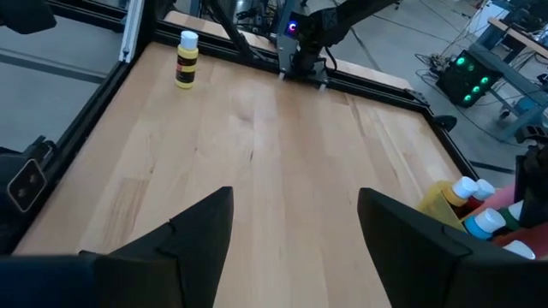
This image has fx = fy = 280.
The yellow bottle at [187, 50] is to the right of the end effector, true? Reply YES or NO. NO.
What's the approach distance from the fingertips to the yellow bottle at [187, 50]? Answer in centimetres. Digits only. 40.8
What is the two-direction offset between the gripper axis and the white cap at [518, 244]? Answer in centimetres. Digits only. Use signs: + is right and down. (29.7, 17.4)
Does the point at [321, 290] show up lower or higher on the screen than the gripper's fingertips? Lower.
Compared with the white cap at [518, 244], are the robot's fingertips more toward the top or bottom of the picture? Top.
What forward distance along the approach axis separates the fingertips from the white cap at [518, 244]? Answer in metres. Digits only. 0.188
